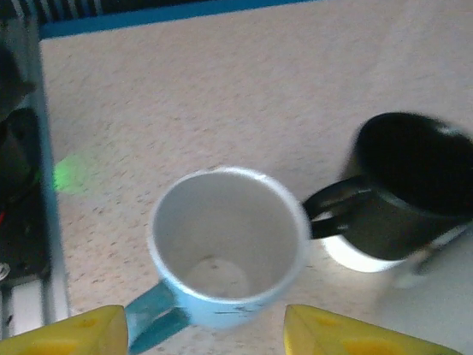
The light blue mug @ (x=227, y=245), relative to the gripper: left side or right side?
I'm going with right.

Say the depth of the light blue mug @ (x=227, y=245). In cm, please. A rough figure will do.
25 cm from the camera.

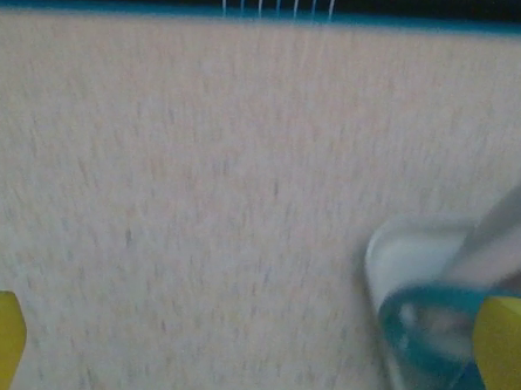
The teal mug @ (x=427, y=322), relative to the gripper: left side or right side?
I'm going with right.

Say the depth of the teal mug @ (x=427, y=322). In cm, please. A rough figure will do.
19 cm from the camera.

